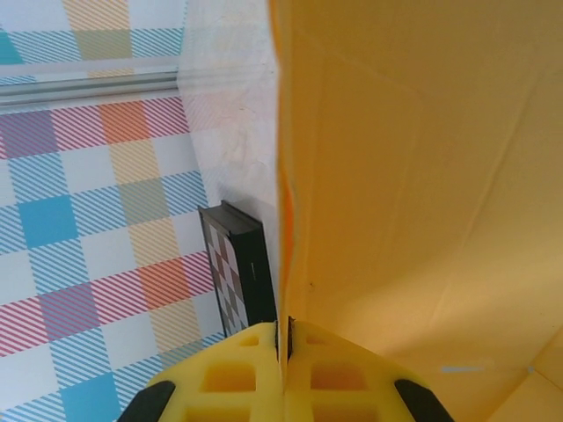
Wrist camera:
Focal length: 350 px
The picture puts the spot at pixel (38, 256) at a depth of 63.3 cm.
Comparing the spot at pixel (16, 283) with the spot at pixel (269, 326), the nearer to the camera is the spot at pixel (269, 326).
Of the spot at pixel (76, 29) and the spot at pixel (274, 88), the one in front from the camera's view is the spot at pixel (274, 88).
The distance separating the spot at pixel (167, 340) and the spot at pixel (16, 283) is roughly 29.0 cm.
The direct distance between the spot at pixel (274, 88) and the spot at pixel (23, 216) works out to 58.7 cm.
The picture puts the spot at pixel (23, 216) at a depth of 63.5 cm.
